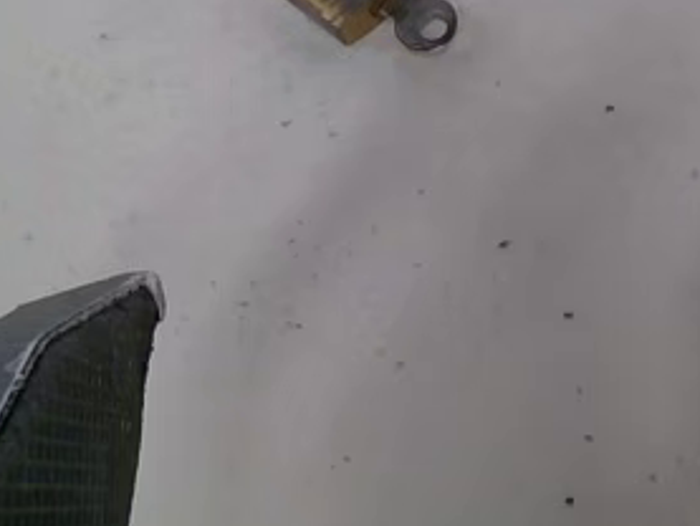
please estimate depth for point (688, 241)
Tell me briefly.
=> 14.4cm.
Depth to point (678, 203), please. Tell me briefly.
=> Maybe 14.7cm.
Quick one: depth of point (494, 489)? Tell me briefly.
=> Close to 13.6cm.
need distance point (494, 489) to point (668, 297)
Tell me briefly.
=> It's about 3.7cm.
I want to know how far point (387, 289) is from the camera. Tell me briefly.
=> Its depth is about 15.3cm.
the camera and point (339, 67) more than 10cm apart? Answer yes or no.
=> Yes
